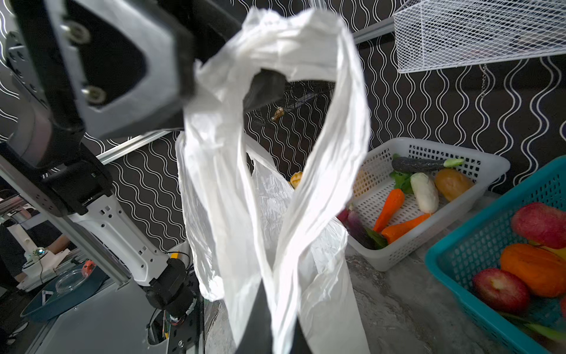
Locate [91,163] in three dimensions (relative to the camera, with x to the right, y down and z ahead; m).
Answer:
(-0.327, -0.014, 0.356)

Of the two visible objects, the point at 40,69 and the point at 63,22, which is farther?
the point at 40,69

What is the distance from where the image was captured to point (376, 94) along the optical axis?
666 millimetres

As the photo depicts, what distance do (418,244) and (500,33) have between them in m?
0.340

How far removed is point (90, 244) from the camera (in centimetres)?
63.8

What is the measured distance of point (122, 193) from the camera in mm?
651

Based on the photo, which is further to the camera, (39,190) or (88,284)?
(88,284)

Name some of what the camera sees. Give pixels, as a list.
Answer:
- purple aubergine (357, 227)

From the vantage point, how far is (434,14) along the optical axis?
1.036ft

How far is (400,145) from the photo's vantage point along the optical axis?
579mm

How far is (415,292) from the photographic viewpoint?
0.356 m

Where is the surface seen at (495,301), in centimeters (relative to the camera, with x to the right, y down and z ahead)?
(31.3, 17.1, 27.7)

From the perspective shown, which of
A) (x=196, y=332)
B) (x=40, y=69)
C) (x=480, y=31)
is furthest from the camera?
(x=196, y=332)

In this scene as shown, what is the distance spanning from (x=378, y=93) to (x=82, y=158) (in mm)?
786

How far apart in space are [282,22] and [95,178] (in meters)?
0.447

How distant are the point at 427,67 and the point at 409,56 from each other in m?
0.039

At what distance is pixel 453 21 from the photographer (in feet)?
0.983

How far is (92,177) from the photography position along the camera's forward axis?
1.161ft
